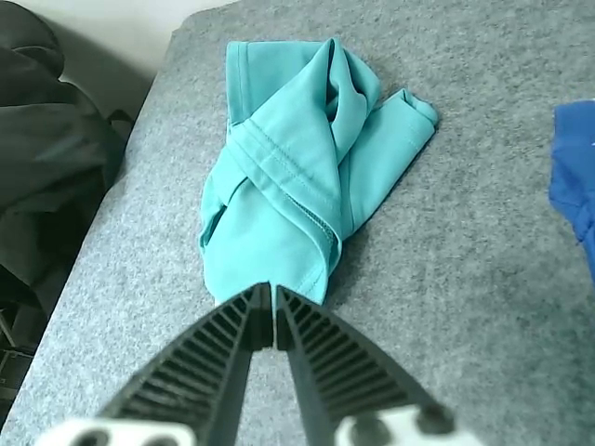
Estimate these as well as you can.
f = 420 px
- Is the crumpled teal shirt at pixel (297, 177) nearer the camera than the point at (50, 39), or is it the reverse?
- the crumpled teal shirt at pixel (297, 177)
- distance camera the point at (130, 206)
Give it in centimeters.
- 43.8cm
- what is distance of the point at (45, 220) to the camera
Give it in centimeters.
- 44.9cm
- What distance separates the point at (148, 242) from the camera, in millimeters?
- 391mm
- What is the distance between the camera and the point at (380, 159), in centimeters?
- 27.0cm
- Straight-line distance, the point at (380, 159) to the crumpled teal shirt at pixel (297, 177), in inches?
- 2.2in
